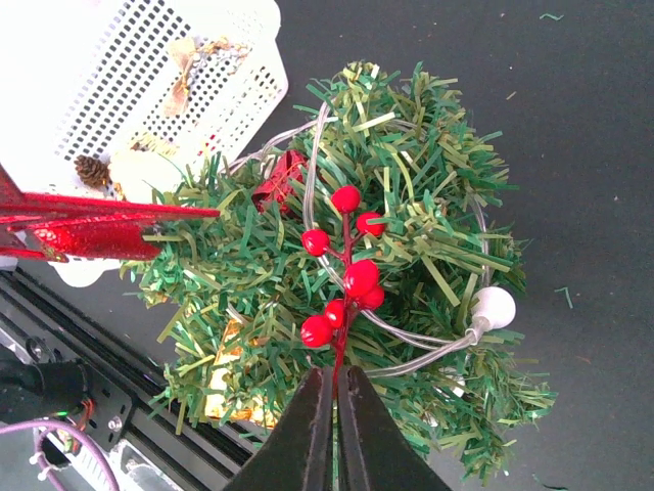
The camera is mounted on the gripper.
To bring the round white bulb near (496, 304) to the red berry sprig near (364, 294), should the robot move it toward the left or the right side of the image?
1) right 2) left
2)
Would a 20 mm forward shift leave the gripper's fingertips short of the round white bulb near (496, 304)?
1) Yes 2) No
1)
